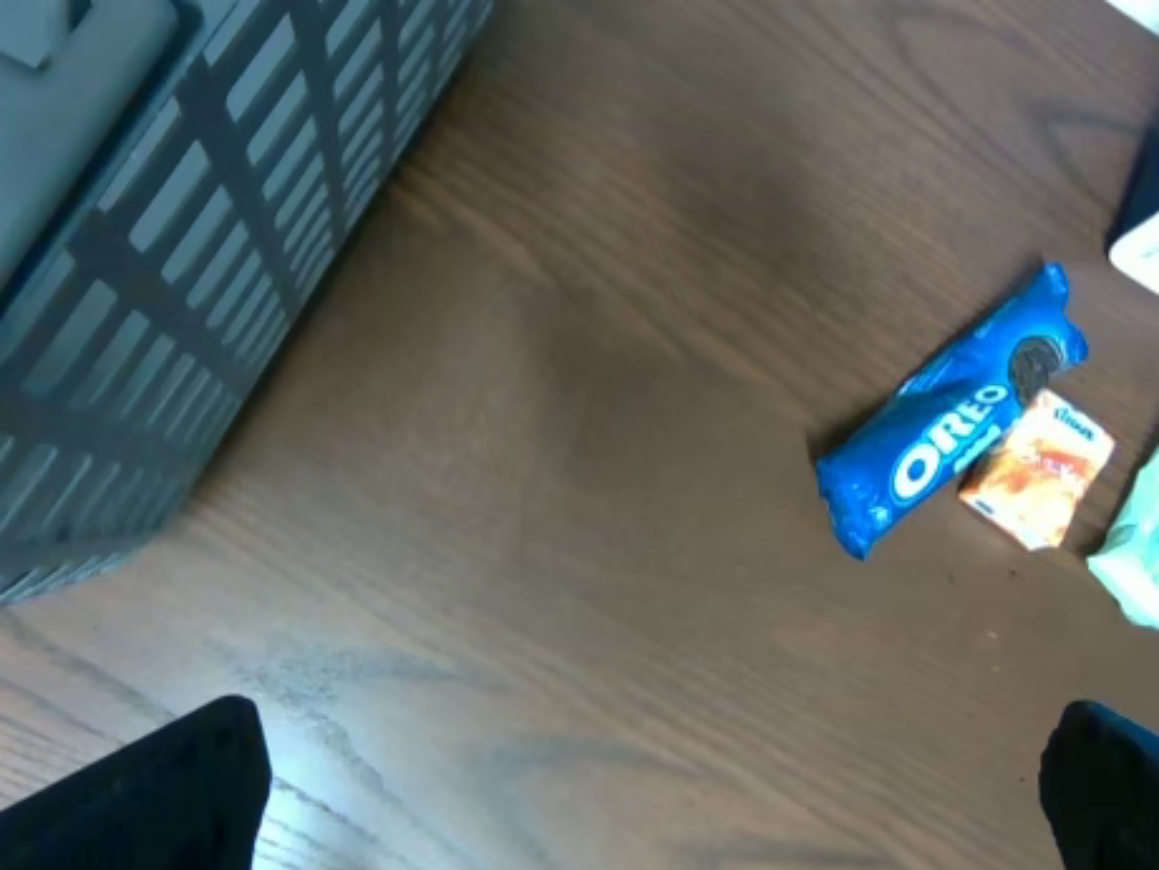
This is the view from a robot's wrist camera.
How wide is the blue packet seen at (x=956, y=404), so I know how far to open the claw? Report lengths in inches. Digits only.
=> 2.1
